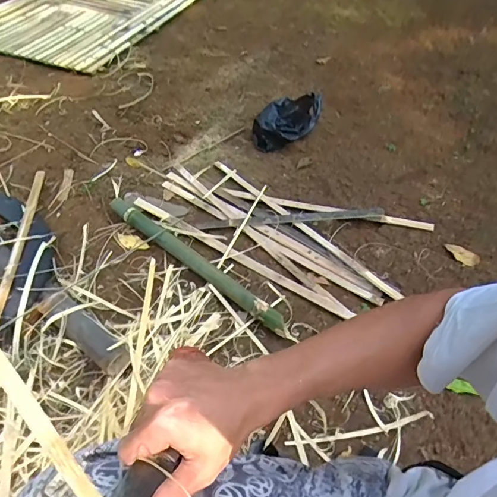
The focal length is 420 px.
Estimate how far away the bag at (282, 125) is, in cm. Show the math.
Edges: (252, 133), (322, 106)
Actual size ≈ 24.4 cm
Size in pixels = √((322 − 252)² + (133 − 106)²) = 75 px
Depth = focal length × actual size ÷ size in pixels = 420 × 24.4 ÷ 75 = 136.6 cm
